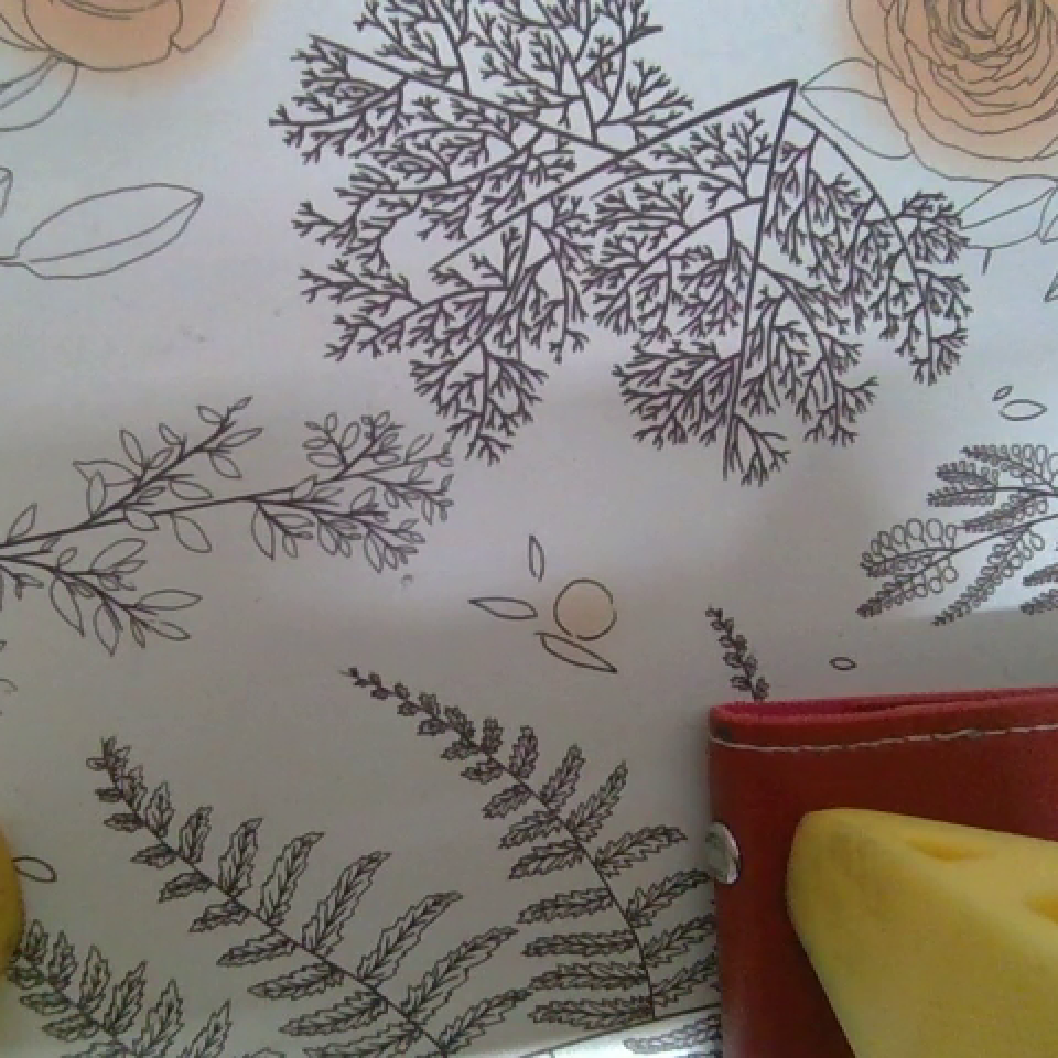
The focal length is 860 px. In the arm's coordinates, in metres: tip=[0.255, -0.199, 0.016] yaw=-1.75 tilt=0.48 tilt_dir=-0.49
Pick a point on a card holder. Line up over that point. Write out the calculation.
Card holder: at (1015, 761)
Spot straight below the gripper: (422, 828)
Error right in the image ≈ 0.065 m
Error up in the image ≈ 0.008 m
Image right, in the arm's axes = (cos(yaw), sin(yaw)) = (cos(-1.75), sin(-1.75)) = (-0.178, -0.984)
Image up, in the arm's axes = (-sin(yaw), cos(yaw)) = (0.984, -0.178)
Move = error right · image right + error up · image up = 0.065 · (-0.178, -0.984) + 0.008 · (0.984, -0.178) = (-0.004, -0.065) m
New position = tip + move = (0.255, -0.199) + (-0.004, -0.065) = (0.251, -0.264) m
Distance to move = √((-0.004)² + (-0.065)²) = 0.065 m
Lined up already (within 0.02 m)? 0.065 ≥ 0.02, so no
